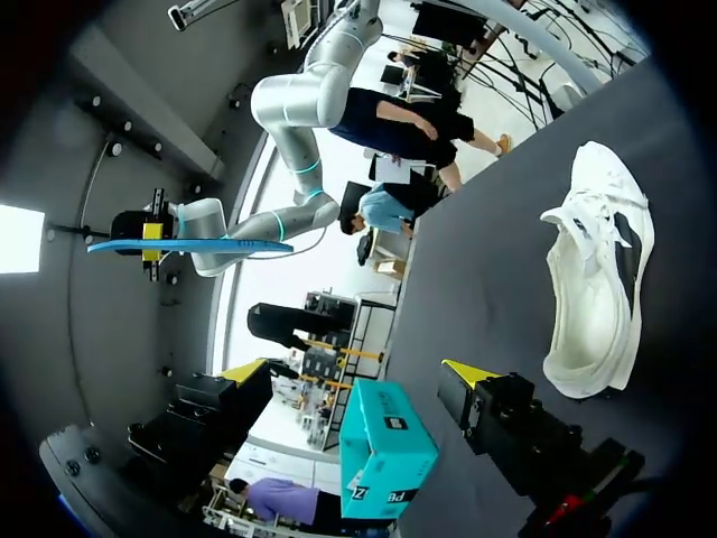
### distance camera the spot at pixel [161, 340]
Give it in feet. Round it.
Around 8 feet.

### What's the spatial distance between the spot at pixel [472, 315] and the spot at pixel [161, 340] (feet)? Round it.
Straight line: 13 feet.

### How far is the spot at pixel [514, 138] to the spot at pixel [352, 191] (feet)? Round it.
About 7 feet apart.

